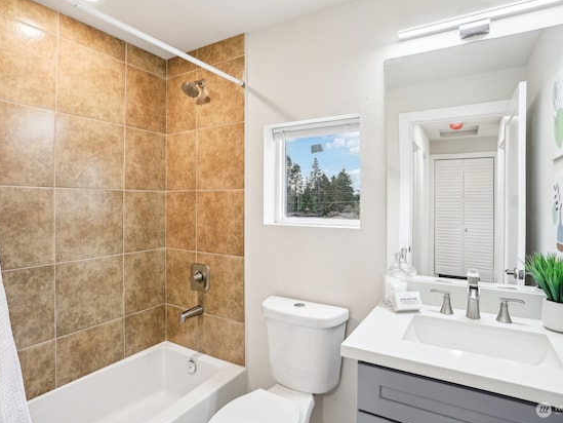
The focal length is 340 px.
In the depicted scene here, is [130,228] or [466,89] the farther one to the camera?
[130,228]

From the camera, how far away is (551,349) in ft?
3.61

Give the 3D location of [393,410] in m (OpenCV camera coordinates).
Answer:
(0.35, 0.63, 1.07)

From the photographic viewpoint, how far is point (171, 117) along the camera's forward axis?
2.31m

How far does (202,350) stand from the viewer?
7.15 feet

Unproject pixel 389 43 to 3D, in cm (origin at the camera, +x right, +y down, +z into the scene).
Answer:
(50, -78, 156)

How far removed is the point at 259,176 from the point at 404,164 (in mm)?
796

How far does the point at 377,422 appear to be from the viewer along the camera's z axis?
109cm

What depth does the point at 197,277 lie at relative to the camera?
2150 millimetres

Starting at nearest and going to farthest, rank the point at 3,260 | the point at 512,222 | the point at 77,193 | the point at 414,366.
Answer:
the point at 414,366
the point at 512,222
the point at 3,260
the point at 77,193

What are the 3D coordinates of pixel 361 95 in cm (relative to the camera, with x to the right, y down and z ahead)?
(39, -56, 163)

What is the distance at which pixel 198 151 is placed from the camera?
2.17 meters

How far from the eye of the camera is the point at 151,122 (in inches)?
88.5

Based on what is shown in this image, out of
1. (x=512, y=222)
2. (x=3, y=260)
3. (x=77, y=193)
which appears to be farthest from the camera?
(x=77, y=193)

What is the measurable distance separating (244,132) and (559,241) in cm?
155

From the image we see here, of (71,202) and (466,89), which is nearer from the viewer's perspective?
(466,89)

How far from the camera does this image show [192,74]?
222 centimetres

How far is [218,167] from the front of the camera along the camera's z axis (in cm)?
208

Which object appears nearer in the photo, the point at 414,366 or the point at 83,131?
the point at 414,366

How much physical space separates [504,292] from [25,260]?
2.16 m

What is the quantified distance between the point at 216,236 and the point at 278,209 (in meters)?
0.42

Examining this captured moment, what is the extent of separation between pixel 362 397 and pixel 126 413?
5.25ft

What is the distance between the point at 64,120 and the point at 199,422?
169cm
